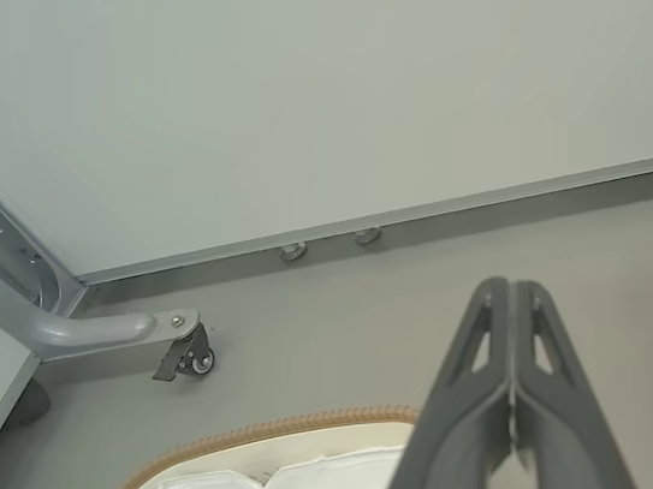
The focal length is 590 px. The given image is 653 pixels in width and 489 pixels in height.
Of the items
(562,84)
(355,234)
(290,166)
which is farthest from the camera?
(355,234)

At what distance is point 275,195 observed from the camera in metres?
0.761

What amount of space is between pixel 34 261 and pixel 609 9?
0.781 m

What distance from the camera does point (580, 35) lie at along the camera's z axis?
0.549 metres

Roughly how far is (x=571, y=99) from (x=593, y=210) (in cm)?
17.4

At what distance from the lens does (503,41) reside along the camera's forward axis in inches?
22.47

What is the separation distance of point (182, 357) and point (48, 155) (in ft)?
0.915

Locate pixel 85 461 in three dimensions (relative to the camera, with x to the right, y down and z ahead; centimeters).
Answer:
(-26.9, 25.2, 76.9)

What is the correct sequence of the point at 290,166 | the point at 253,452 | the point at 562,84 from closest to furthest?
the point at 253,452 → the point at 562,84 → the point at 290,166

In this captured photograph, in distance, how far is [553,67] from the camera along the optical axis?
0.577 metres

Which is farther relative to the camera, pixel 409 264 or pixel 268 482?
pixel 409 264

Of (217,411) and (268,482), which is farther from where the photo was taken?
(217,411)

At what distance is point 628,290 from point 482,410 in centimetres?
60.2

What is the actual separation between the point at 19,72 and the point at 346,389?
0.479m

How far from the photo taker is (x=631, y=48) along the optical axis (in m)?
0.544

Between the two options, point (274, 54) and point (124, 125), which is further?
point (124, 125)

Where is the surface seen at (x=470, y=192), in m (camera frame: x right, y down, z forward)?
(0.173, -0.063, 0.703)

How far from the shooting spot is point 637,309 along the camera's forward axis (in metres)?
0.569

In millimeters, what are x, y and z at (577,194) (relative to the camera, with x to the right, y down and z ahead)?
(329, -68, 733)

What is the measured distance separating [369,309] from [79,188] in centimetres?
37.8

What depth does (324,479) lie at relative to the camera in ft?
1.622

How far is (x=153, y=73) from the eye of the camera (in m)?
0.680

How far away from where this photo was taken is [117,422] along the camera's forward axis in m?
0.793
